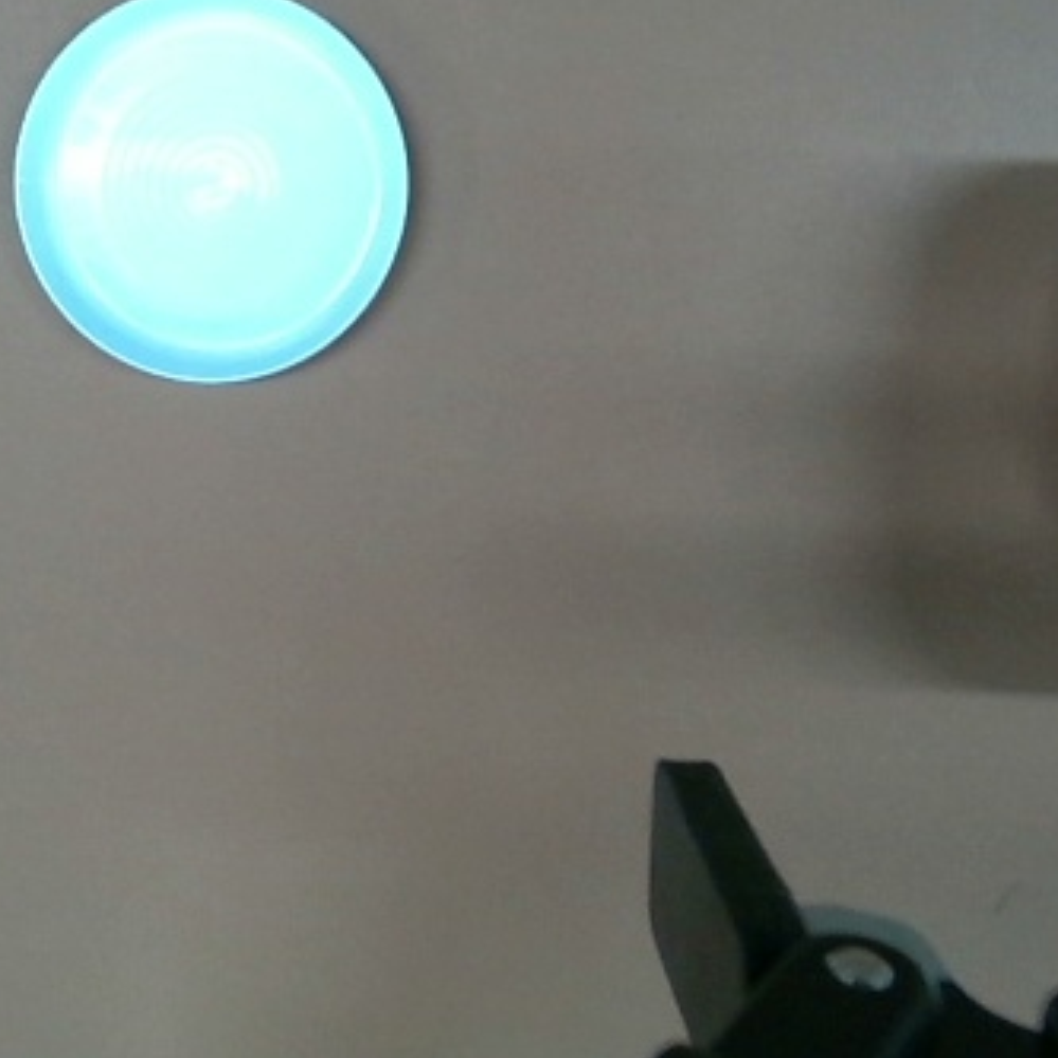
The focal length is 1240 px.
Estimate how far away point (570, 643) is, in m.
0.607
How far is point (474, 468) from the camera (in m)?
0.601
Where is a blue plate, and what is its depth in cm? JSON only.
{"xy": [211, 144], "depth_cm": 58.4}
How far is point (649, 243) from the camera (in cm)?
58.8
